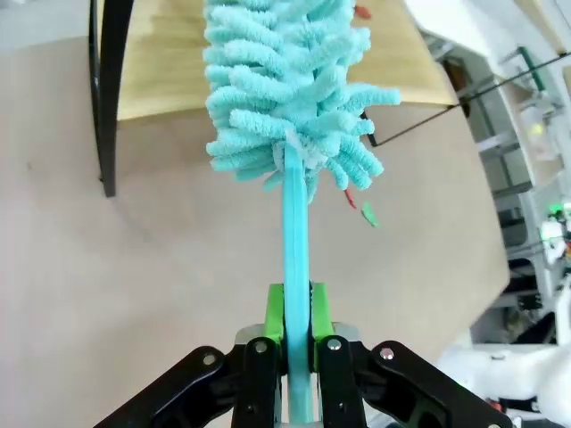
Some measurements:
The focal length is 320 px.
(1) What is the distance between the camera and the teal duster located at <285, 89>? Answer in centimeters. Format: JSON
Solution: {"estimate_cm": 11.5}
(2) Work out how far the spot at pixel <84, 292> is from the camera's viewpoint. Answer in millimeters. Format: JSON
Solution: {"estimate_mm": 265}
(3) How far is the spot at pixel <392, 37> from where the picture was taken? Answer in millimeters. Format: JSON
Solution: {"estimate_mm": 306}
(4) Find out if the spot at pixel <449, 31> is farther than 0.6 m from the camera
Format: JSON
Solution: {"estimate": true}
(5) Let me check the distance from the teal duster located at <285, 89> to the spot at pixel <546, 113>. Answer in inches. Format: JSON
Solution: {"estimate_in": 93.1}
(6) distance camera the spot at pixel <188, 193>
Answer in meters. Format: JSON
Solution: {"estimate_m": 0.337}
